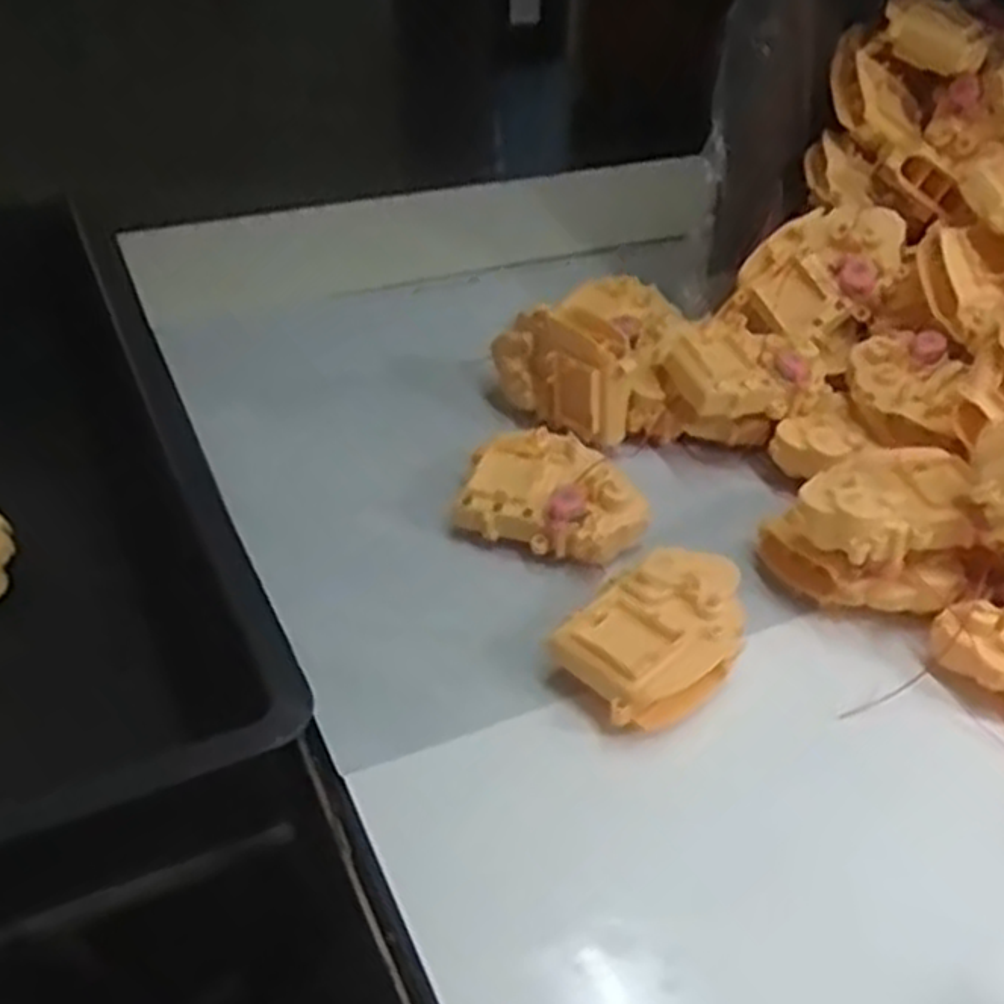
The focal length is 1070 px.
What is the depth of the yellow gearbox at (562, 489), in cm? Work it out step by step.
Endpoints: (468, 469), (648, 524)
True size ≈ 9.8 cm
Apparent size = sqrt((648 - 468)^2 + (524 - 469)^2) = 188 px
Distance = focal length * true size / apparent size = 1070 * 9.8 / 188 = 55.8 cm
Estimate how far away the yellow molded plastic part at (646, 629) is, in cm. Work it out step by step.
Endpoints: (593, 695), (736, 566)
True size ≈ 9.0 cm
Apparent size = sqrt((736 - 593)^2 + (695 - 566)^2) = 193 px
Distance = focal length * true size / apparent size = 1070 * 9.0 / 193 = 49.9 cm
